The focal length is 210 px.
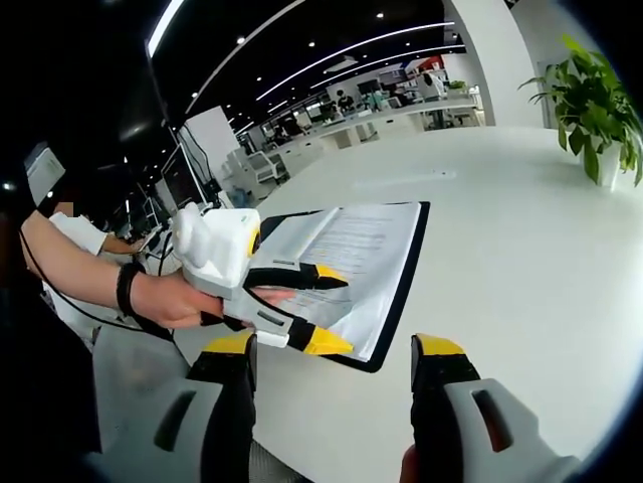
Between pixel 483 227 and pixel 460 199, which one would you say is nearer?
pixel 483 227

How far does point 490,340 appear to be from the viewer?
0.478 feet

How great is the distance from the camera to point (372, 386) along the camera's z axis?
16.6 centimetres

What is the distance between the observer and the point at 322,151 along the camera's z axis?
8.365ft

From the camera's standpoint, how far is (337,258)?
1.081 ft

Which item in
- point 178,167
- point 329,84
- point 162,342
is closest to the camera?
point 162,342

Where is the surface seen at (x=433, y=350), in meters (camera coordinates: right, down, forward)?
(0.046, 0.046, 0.077)

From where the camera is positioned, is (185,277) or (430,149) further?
(430,149)

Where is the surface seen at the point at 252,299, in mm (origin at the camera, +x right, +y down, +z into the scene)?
(-75, 52, 192)

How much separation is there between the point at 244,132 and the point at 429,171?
5557mm

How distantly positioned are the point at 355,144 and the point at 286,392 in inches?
139.04

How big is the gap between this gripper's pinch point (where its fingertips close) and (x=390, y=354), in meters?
0.096

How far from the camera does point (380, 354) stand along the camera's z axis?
0.191 m

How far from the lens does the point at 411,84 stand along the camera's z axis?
3430 millimetres

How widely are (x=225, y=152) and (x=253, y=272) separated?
477.6cm

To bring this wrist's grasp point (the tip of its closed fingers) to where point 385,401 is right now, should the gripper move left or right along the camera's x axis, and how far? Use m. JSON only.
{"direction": "right", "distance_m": 0.046}

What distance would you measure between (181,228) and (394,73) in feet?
17.751

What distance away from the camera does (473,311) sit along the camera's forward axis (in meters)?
0.179

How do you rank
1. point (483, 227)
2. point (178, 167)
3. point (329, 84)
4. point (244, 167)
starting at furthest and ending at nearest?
point (329, 84) → point (244, 167) → point (178, 167) → point (483, 227)

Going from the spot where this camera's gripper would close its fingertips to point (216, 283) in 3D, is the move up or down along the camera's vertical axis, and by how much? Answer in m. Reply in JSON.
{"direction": "up", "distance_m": 0.030}

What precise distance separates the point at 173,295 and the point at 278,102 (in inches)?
236.28

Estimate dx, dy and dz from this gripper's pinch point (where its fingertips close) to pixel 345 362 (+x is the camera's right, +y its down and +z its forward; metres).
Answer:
(0.012, 0.061, 0.073)

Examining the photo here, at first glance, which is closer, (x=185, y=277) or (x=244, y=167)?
(x=185, y=277)

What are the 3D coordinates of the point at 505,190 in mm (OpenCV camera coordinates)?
(343, -108, 297)

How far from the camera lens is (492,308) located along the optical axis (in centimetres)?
16.9

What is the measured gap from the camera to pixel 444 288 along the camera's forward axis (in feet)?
0.721

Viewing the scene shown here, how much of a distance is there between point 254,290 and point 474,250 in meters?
0.290
